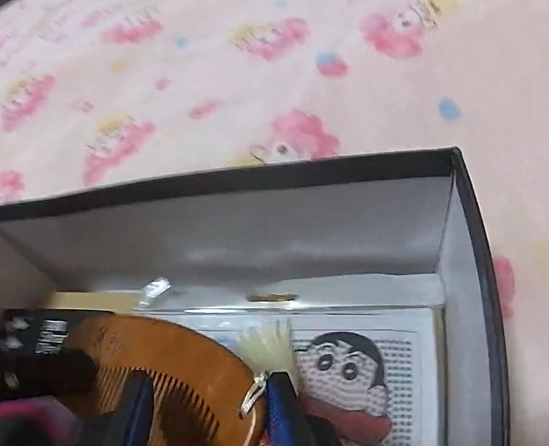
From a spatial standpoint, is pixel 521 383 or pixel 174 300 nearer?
pixel 521 383

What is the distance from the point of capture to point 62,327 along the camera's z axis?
0.224 m

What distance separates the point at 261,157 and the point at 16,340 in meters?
0.223

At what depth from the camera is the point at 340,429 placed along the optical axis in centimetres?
16.4

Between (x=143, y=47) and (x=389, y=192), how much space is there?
40.6 centimetres

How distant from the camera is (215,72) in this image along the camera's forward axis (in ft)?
1.317

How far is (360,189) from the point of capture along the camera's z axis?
7.34 inches

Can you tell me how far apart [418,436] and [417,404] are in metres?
0.015

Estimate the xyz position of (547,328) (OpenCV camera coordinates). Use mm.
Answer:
(148, 48, 174)

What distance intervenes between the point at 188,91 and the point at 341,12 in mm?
190

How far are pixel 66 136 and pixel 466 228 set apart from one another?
41.6cm

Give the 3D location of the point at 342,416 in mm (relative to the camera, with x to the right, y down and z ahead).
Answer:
(34, 86, 168)

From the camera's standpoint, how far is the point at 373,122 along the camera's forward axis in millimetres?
290

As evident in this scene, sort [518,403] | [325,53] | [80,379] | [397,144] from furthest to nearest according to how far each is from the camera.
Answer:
[325,53] → [397,144] → [518,403] → [80,379]

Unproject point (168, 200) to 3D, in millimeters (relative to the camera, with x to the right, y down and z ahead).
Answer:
(-54, -12, 203)

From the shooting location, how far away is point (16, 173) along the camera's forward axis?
39.7 centimetres

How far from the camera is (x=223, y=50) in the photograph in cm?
42.3

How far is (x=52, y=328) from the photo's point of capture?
0.225 metres

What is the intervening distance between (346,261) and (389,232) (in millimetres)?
32

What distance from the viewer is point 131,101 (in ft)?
1.366

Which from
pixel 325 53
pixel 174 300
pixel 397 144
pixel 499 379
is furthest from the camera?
pixel 325 53

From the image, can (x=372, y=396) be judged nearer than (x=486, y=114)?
Yes
